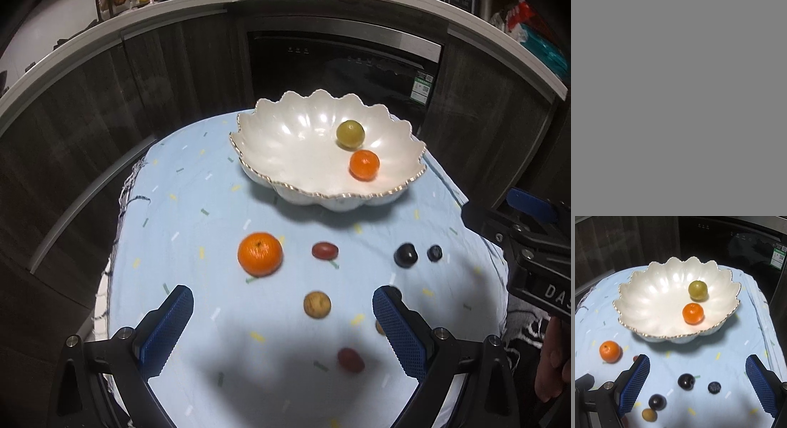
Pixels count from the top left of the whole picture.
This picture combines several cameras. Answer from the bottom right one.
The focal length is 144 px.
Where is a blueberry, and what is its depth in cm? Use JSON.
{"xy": [713, 387], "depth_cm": 20.8}
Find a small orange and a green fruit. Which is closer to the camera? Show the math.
Small orange: pixel (693, 313), depth ≈ 29.1 cm
Green fruit: pixel (697, 290), depth ≈ 33.3 cm
Compare the depths: 29.1 < 33.3
Answer: small orange
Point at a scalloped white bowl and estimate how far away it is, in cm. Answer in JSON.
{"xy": [653, 304], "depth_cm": 35.8}
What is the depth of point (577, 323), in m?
0.31
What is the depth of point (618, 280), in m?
0.45
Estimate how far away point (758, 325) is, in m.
0.30
